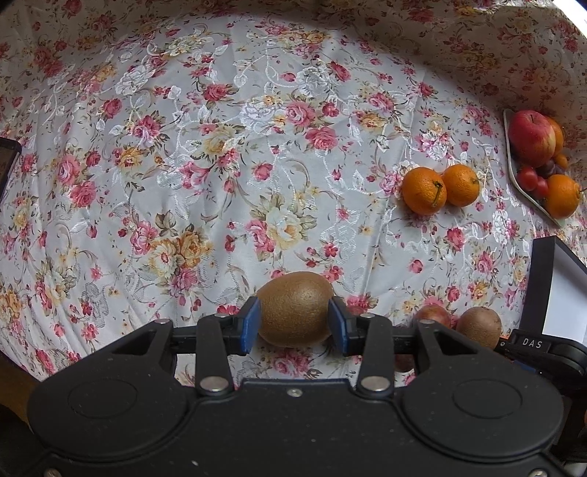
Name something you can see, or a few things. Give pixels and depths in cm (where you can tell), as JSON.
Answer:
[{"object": "brown kiwi", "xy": [295, 309], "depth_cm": 16.3}, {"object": "pale green plate", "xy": [528, 194], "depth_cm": 27.5}, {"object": "apple", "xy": [531, 137]}, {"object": "dark red fruit", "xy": [433, 316]}]

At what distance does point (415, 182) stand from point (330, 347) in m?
0.155

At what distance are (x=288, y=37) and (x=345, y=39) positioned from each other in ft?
0.225

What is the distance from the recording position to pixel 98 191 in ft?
0.620

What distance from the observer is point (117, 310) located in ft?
0.593

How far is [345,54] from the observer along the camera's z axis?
253 mm

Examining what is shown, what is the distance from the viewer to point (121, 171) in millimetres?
195

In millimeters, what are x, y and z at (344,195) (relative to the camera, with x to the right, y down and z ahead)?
(41, -37, 228)

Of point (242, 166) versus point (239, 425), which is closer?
point (239, 425)

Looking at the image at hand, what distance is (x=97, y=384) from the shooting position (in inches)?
1.92

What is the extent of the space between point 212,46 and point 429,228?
11.40 inches

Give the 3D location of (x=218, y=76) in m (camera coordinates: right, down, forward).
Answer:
(-0.075, -0.157, 0.224)

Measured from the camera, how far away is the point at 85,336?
0.557 ft

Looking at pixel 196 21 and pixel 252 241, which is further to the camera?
pixel 196 21

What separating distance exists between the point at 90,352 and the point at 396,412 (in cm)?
23.8

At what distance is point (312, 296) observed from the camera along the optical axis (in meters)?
0.167

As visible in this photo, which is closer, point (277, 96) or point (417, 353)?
point (417, 353)

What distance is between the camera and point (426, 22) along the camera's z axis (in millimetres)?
224
